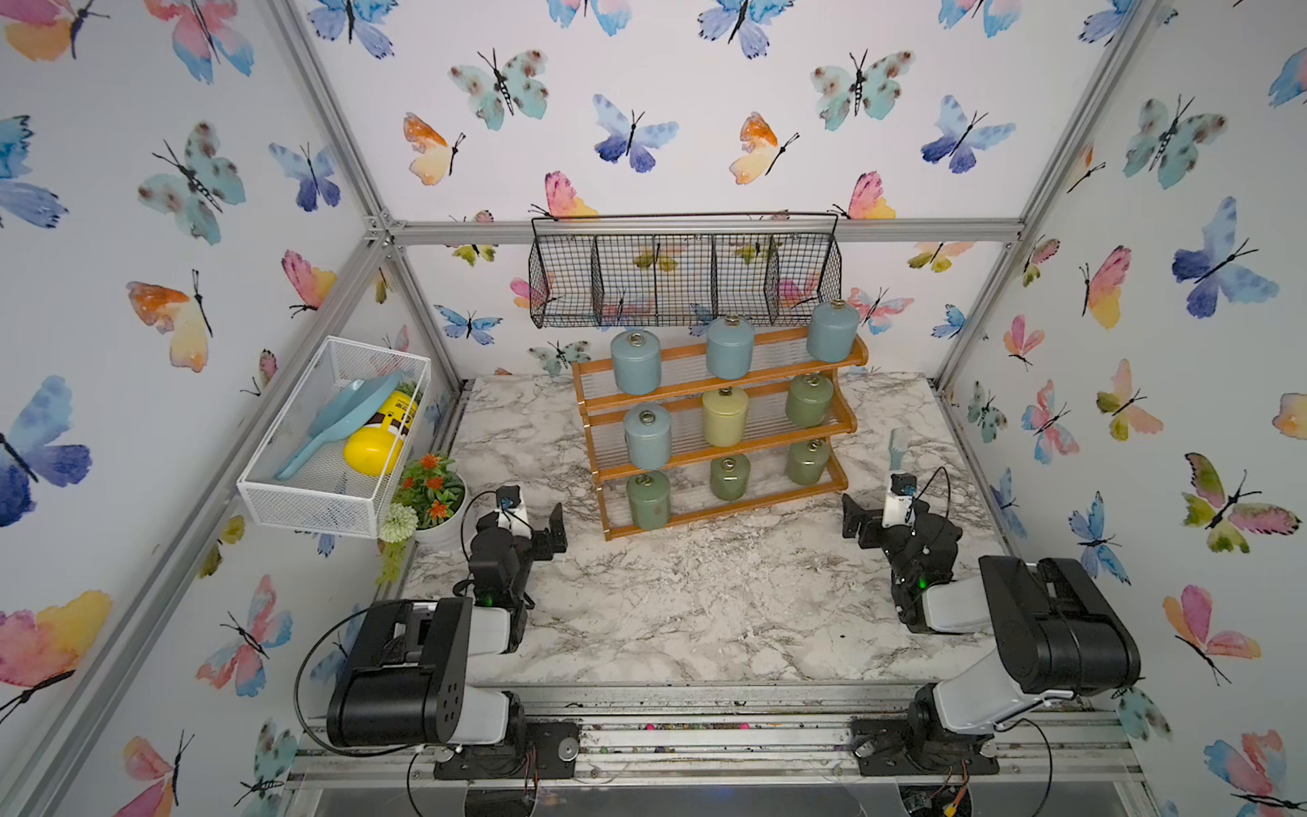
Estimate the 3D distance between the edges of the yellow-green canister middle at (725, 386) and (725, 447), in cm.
11.9
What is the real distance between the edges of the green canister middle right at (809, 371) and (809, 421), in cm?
9.2
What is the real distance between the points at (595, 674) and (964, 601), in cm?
55.5
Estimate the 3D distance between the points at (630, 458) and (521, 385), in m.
0.486
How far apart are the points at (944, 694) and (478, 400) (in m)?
1.060
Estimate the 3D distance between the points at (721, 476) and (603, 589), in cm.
29.7
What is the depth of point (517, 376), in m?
1.251
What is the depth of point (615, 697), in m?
0.821
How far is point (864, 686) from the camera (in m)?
0.829
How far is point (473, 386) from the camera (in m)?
1.240
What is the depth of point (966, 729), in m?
0.610
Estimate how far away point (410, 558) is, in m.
0.974
